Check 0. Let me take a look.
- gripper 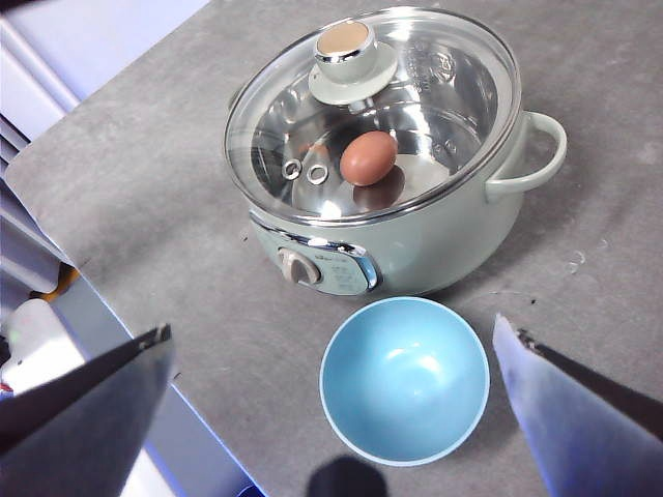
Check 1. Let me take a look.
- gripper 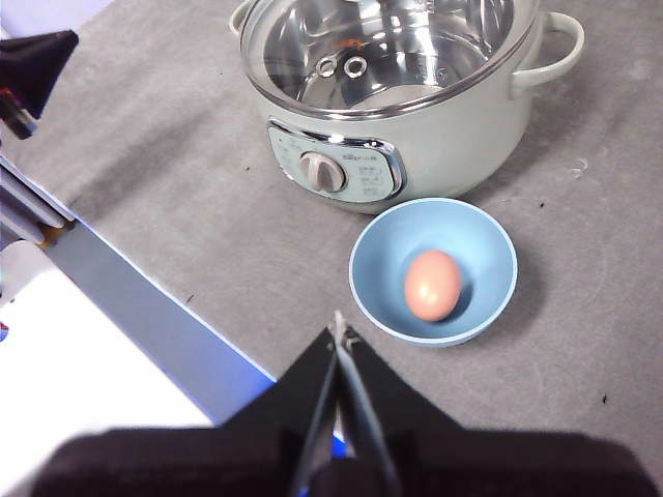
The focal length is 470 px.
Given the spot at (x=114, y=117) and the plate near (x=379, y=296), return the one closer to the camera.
the plate near (x=379, y=296)
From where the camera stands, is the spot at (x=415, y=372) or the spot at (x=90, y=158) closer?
the spot at (x=415, y=372)
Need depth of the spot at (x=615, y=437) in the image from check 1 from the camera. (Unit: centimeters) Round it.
31 centimetres
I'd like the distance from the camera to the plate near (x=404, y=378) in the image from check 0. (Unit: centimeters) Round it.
37 centimetres
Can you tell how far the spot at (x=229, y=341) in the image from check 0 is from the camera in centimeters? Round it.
45 centimetres
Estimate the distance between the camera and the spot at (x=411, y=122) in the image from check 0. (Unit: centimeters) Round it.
46 centimetres
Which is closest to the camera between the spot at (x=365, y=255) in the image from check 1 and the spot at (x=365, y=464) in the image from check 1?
the spot at (x=365, y=464) in the image from check 1
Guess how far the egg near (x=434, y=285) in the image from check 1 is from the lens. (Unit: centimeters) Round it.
35 centimetres
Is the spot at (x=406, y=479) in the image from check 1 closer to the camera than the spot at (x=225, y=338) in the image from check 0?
yes
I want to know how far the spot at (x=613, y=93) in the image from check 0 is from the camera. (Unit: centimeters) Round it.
48 centimetres
